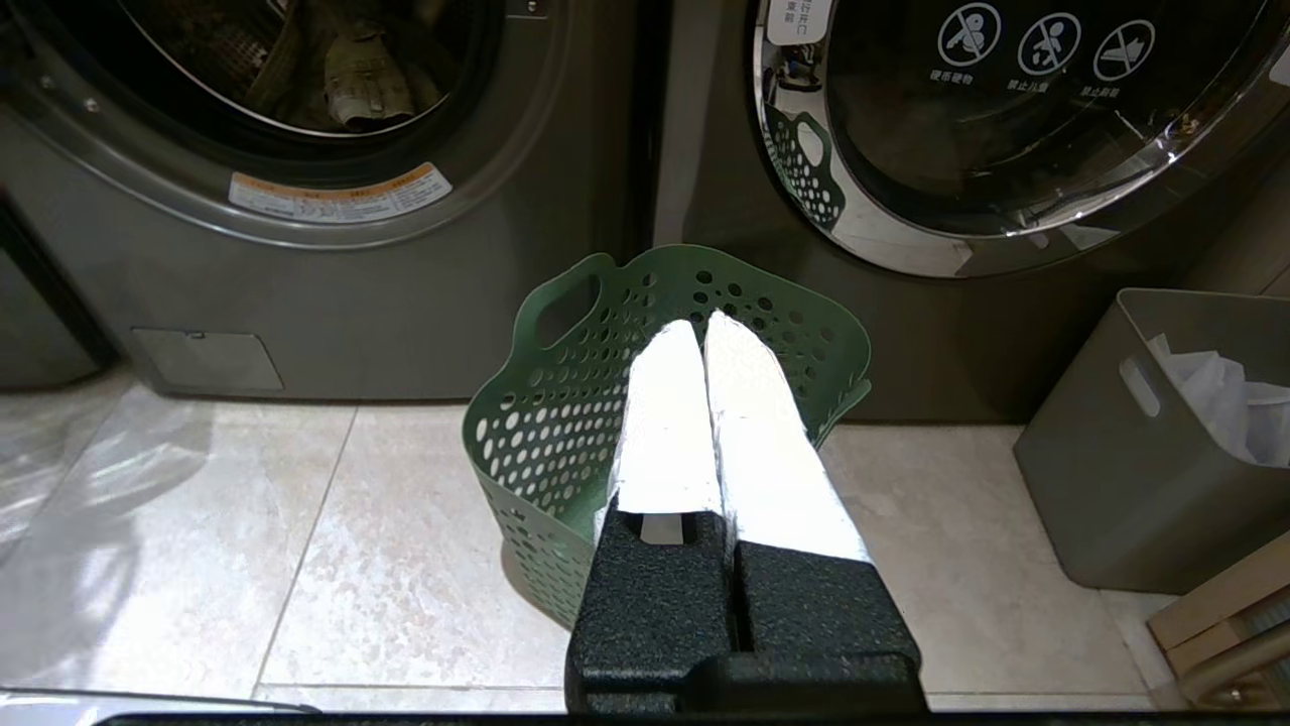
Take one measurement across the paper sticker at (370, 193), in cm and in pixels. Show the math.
True size ~ 24.3 cm
Edges: (230, 201), (450, 190)
Size in the image = sqrt((450 - 230)**2 + (201 - 190)**2) = 220 px
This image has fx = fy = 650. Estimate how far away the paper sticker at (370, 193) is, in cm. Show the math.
Depth = focal length * true size / size in the image = 650 * 24.3 / 220 = 71.8 cm
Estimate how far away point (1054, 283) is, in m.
0.781
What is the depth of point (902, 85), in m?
0.606
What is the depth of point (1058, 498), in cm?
85.4
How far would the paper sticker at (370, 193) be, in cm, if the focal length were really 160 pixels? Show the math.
Depth = focal length * true size / size in the image = 160 * 24.3 / 220 = 17.7 cm
